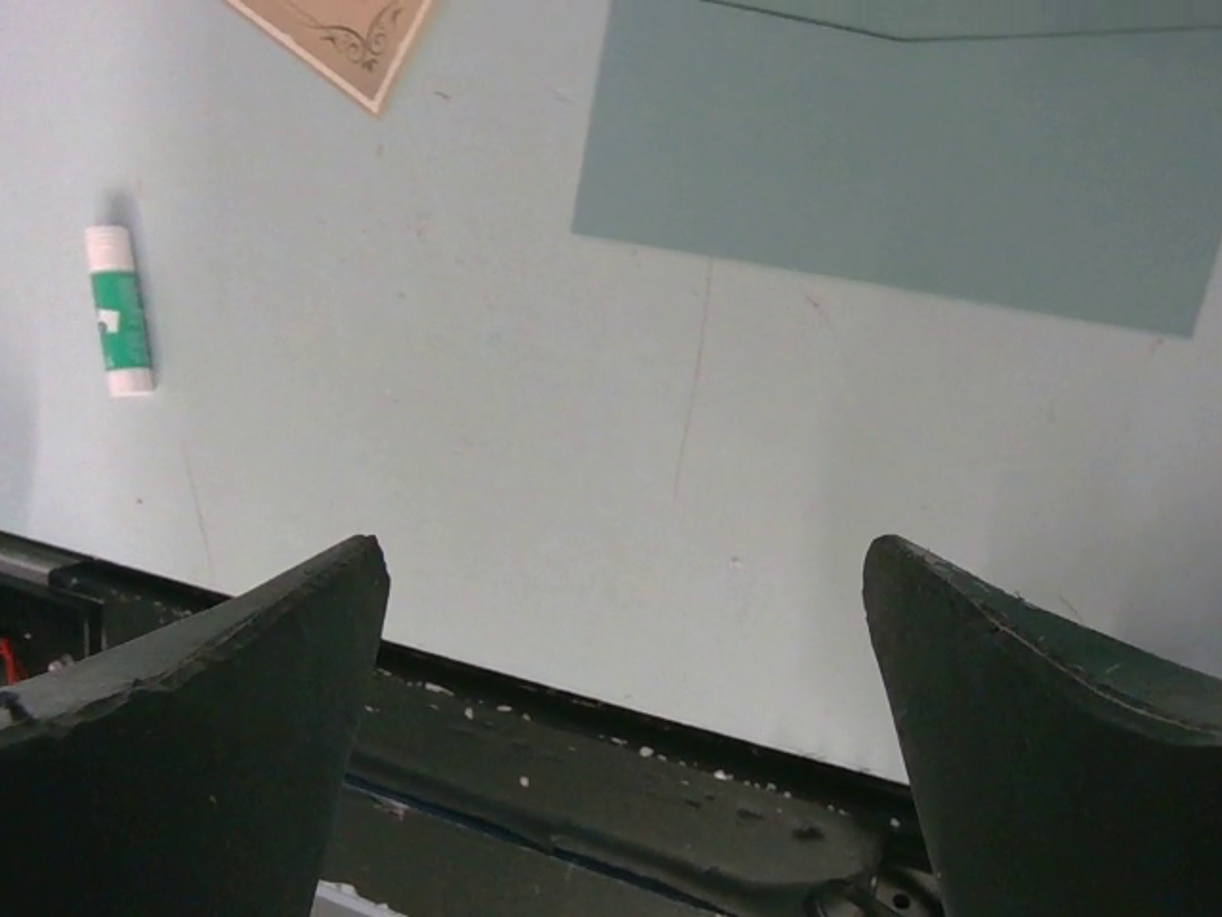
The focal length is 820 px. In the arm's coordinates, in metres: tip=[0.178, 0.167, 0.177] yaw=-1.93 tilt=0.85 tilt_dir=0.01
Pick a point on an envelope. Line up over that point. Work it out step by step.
Envelope: pixel (936, 134)
Going straight down, the gripper lands at: (797, 460)
Offset right in the picture ≈ 0.045 m
Offset up in the picture ≈ 0.113 m
Picture right, in the arm's axes = (cos(yaw), sin(yaw)) = (cos(-1.93), sin(-1.93)) = (-0.352, -0.936)
Picture up, in the arm's axes = (-sin(yaw), cos(yaw)) = (0.936, -0.352)
Move = offset right · picture right + offset up · picture up = 0.045 · (-0.352, -0.936) + 0.113 · (0.936, -0.352) = (0.090, -0.082) m
New position = tip + move = (0.178, 0.167) + (0.090, -0.082) = (0.268, 0.085) m
Length of the move = √(0.090² + (-0.082)²) = 0.122 m
Already lined up (within 0.02 m)? 0.122 ≥ 0.02, so no
